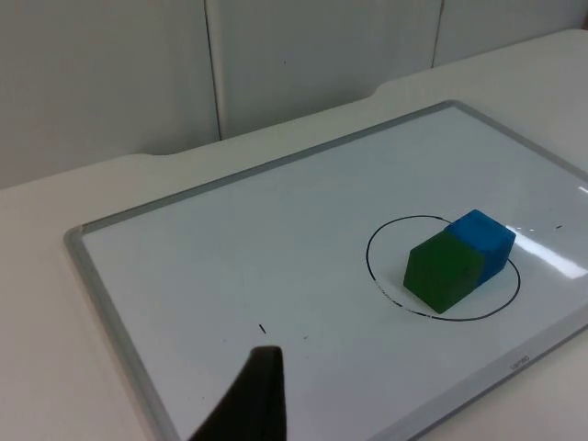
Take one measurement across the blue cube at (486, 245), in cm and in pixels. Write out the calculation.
Real span ≈ 6.3 cm
Endpoints: (467, 214), (501, 269)
Apparent span = sqrt((501 - 467)^2 + (269 - 214)^2) = 65 px
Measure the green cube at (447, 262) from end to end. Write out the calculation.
Real span ≈ 6.6 cm
Endpoints: (419, 298), (464, 242)
Apparent span = sqrt((464 - 419)^2 + (298 - 242)^2) = 72 px
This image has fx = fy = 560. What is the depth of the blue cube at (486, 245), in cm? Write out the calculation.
Depth = focal length * real span / apparent span = 560 * 6.3 / 65 = 54.3 cm
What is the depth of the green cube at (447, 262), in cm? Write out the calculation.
Depth = focal length * real span / apparent span = 560 * 6.6 / 72 = 51.3 cm
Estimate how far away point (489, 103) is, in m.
0.85
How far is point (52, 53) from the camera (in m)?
0.62
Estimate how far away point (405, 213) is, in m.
0.64
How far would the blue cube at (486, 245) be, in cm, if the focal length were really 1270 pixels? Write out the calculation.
Depth = focal length * real span / apparent span = 1270 * 6.3 / 65 = 123.1 cm
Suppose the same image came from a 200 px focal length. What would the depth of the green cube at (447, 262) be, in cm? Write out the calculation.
Depth = focal length * real span / apparent span = 200 * 6.6 / 72 = 18.3 cm
